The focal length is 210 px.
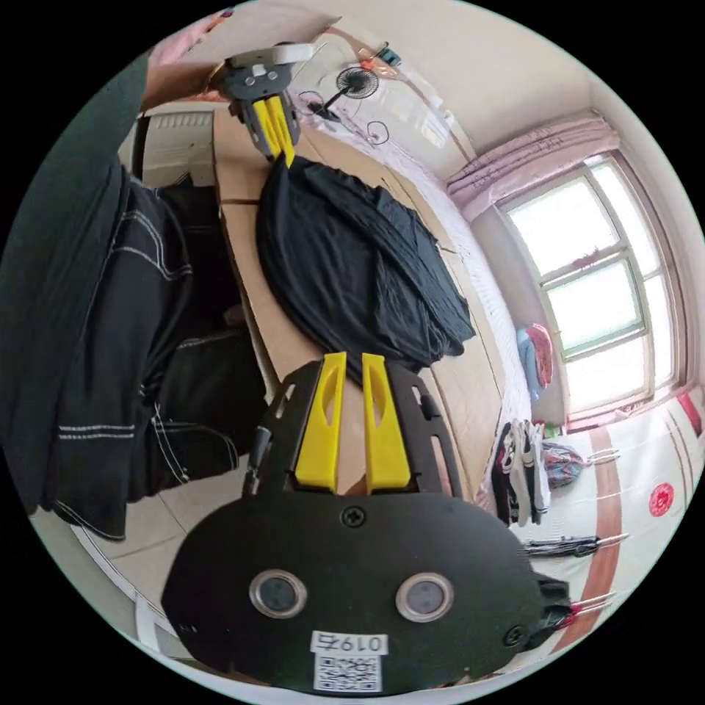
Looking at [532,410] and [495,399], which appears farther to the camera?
[532,410]

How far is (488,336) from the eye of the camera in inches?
36.69

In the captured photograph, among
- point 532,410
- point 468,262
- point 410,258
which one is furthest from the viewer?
point 532,410

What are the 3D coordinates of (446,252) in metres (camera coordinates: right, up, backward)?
(0.443, 0.496, -0.866)

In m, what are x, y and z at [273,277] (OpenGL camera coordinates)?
(-0.107, 0.104, -0.248)

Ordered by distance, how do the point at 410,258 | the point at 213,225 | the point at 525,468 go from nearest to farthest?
1. the point at 213,225
2. the point at 410,258
3. the point at 525,468

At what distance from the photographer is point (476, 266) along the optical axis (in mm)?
1485

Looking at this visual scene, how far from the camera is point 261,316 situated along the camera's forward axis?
23.4 cm

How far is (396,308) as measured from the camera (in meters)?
0.390

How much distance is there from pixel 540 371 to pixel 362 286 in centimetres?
260.9

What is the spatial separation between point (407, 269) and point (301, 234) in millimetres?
263

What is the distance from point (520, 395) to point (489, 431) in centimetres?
128.6

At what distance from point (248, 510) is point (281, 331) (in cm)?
22.4

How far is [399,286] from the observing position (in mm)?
420

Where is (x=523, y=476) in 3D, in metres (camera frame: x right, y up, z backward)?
(0.684, -0.488, -0.578)

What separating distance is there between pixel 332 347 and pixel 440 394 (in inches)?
11.46

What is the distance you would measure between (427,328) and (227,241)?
1.309 feet

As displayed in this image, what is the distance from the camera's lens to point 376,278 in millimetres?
371

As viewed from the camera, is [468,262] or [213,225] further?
[468,262]

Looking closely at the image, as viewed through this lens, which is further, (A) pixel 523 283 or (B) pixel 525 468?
(A) pixel 523 283

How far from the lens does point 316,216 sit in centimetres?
33.7

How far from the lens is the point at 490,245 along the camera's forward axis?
2175mm

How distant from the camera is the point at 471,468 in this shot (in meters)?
0.468
